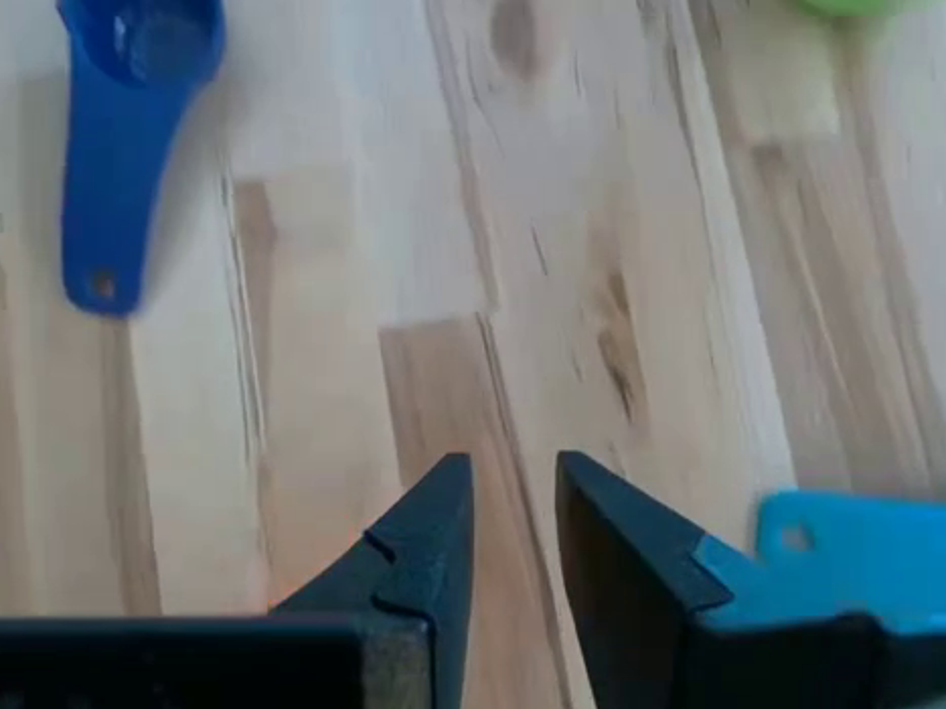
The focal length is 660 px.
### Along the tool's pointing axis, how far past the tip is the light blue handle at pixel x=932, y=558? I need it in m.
0.068 meters

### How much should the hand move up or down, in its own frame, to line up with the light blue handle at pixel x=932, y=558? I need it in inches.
2.6 inches down

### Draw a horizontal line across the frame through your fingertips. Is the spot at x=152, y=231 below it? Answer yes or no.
no

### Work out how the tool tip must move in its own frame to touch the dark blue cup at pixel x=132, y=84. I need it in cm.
12.4 centimeters left; 6.8 centimeters up; 15.1 centimeters forward

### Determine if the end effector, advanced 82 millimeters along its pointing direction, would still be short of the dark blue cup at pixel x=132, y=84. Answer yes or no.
yes

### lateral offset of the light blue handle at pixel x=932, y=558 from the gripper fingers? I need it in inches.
5.2 inches right

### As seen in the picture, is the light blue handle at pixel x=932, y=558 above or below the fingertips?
below

